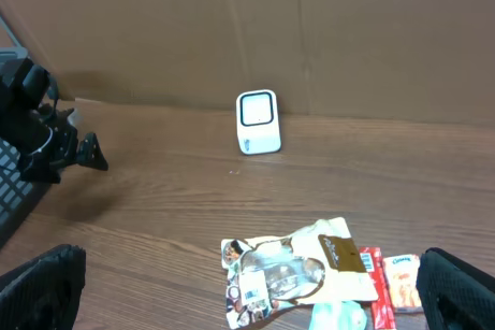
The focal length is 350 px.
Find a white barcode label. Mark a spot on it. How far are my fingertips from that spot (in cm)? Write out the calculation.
Where the fingertips would meet: pixel (251, 264), depth ~ 9.5 cm
White barcode label: pixel (251, 281), depth ~ 53.0 cm
Forward = object depth - fingertip depth = 53.0 - 9.5 = 43.5 cm
Right of the fingertips ~ -0.1 cm
Down from the fingertips ~ 18.6 cm
Distance = sqrt(forward**2 + right**2 + down**2) = sqrt(43.5**2 + (-0.1)**2 + 18.6**2) = 47.3 cm
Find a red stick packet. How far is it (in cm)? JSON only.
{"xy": [370, 255], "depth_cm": 55.7}
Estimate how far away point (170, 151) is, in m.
0.836
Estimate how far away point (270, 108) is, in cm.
75.9
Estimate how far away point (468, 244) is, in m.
0.549
